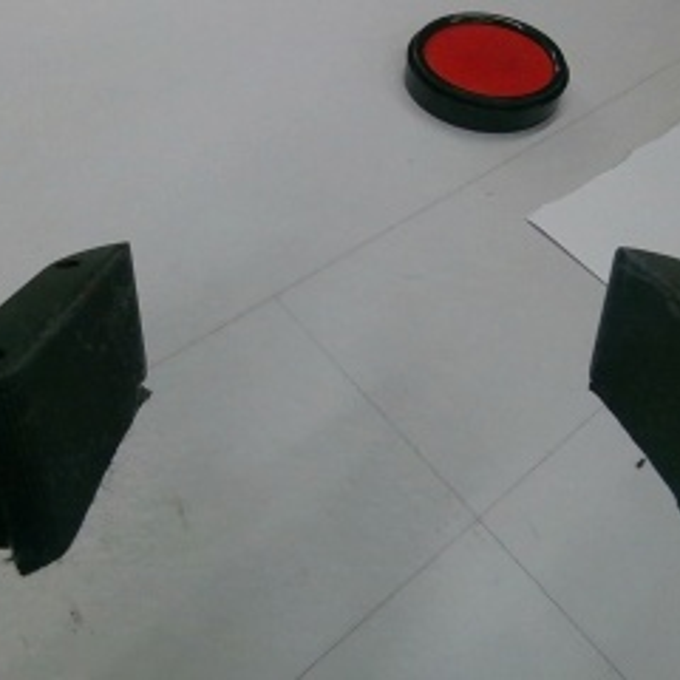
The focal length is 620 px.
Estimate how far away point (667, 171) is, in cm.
24.6
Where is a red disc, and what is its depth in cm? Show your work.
Position in the image: (485, 58)
Opposite edges: (426, 59), (551, 59)
Span in pixels = 551 - 426 = 125 px
Physical span: about 5.5 cm
Depth = focal length * physical span / span in pixels = 620 * 5.5 / 125 = 27.3 cm
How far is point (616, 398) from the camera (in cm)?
9.8
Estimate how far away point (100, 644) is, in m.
0.142
